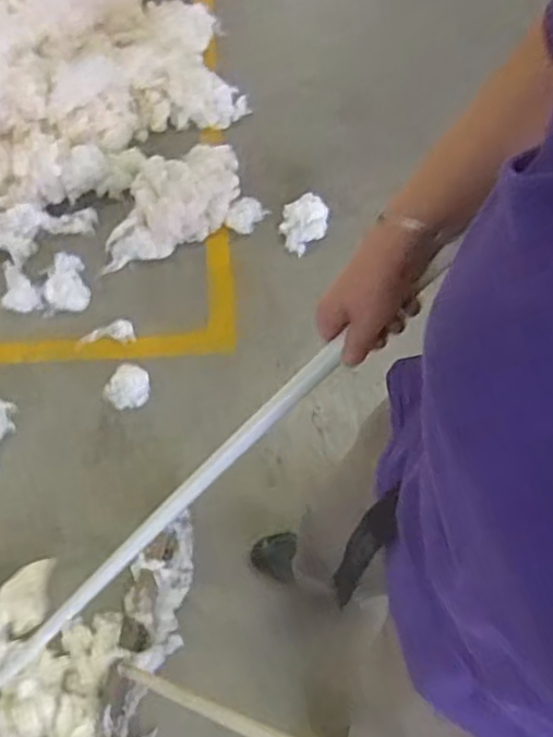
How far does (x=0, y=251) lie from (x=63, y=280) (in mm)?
170

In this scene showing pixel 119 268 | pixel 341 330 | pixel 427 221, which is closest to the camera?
pixel 427 221

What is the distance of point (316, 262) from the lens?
158.7 centimetres

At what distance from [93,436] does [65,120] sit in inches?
27.85

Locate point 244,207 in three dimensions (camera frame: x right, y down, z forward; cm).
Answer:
(-7.4, -35.1, 162.0)

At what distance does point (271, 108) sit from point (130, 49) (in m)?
0.354

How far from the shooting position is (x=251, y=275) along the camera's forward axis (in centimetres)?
155.8

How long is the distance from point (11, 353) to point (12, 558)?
16.48 inches

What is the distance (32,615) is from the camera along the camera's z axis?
1216 mm

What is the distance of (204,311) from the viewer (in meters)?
1.584

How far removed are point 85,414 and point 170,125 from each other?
0.726m

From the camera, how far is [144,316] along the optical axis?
1561mm

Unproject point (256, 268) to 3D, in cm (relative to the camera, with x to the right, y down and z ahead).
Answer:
(-4.6, -21.1, 156.6)

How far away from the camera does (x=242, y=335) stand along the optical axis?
1.512 m

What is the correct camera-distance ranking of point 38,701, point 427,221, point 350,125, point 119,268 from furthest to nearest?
point 350,125
point 119,268
point 38,701
point 427,221

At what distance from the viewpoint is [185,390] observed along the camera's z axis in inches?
57.36

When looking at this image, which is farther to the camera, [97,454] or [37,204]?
[37,204]

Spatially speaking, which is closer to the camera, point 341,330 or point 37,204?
point 341,330

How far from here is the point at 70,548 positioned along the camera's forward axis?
1.334 m

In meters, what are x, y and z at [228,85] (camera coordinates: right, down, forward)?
(-0.117, -0.659, 1.745)

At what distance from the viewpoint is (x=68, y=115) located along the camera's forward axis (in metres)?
1.597

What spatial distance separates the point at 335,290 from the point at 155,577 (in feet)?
2.588

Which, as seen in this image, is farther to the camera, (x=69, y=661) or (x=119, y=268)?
(x=119, y=268)
